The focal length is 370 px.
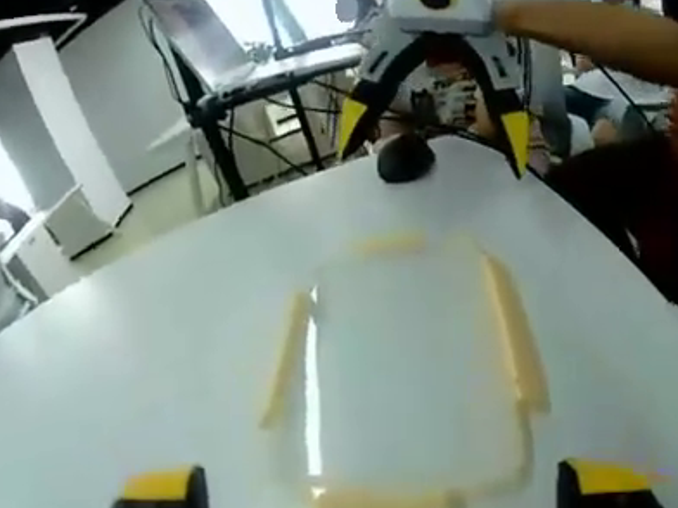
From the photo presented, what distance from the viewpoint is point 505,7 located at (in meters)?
0.277

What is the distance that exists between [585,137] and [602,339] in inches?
34.68

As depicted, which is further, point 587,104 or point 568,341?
point 587,104

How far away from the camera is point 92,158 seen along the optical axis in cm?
330.9

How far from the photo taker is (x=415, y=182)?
392 millimetres

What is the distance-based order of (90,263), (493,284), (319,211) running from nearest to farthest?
(493,284) < (319,211) < (90,263)

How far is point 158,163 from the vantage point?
4.069m

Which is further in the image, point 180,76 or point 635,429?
point 180,76

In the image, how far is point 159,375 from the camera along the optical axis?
0.275 meters

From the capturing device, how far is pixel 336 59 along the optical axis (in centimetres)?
48.1

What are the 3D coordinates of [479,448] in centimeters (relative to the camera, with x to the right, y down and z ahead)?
(6.9, 9.6, 15.3)

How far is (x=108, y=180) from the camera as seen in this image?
351.8cm

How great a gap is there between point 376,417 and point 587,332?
0.139 metres

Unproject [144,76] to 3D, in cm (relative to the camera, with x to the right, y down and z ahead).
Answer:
(-232.1, -214.7, 350.7)

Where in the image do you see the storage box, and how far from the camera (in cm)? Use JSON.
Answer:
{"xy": [405, 389], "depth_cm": 19.6}

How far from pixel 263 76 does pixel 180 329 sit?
374 mm

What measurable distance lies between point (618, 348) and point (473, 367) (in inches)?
3.66

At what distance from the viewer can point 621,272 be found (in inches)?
8.08
